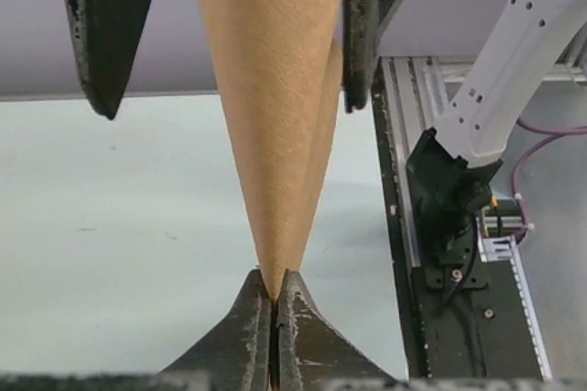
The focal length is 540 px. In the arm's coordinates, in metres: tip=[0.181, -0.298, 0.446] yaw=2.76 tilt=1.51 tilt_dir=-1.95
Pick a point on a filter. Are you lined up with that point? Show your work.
Filter: pixel (272, 63)
Where the gripper would land if it went straight down: (276, 281)
Gap right in the image ~ 0.004 m
Gap up in the image ~ 0.020 m
Image right, in the arm's axes = (cos(yaw), sin(yaw)) = (cos(2.76), sin(2.76)) = (-0.928, 0.372)
Image up, in the arm's axes = (-sin(yaw), cos(yaw)) = (-0.372, -0.928)
Move = gap right * image right + gap up * image up = 0.004 * (-0.928, 0.372) + 0.020 * (-0.372, -0.928) = (-0.011, -0.017) m
Goal = tip + move = (0.181, -0.298) + (-0.011, -0.017) = (0.170, -0.315) m
Distance to move = sqrt((-0.011)**2 + (-0.017)**2) = 0.02025 m
Lined up (within 0.02 m)? 0.02025 >= 0.02, so no
